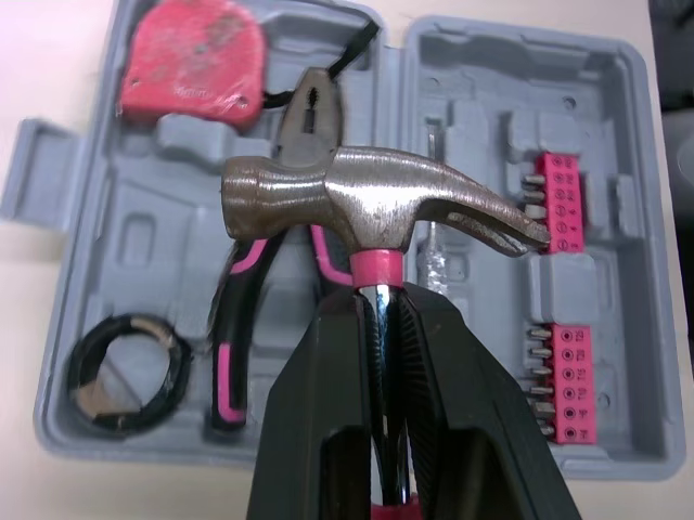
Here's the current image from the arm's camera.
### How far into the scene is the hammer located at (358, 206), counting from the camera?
~9.8 cm

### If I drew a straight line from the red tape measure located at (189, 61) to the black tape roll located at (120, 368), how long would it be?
~12.9 cm

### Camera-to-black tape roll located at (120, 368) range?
~16.4 cm

